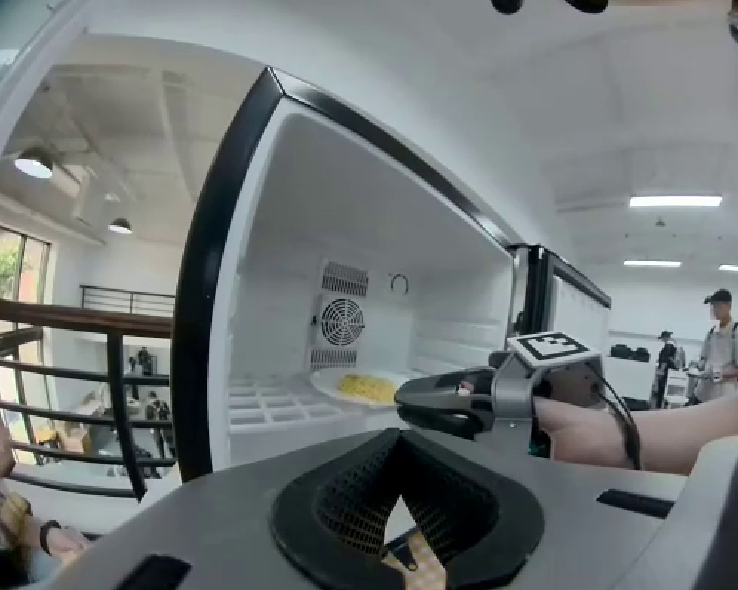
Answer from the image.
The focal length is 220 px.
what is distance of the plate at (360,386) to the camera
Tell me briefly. Roughly 10.5 inches.
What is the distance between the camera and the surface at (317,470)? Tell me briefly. 2.4 inches.
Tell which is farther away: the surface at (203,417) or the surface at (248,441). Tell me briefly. the surface at (248,441)
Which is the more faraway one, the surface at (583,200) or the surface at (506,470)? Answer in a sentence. I think the surface at (583,200).
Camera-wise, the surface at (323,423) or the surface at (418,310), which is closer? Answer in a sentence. The surface at (323,423) is nearer.
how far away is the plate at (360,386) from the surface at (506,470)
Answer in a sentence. It's about 9.1 inches.
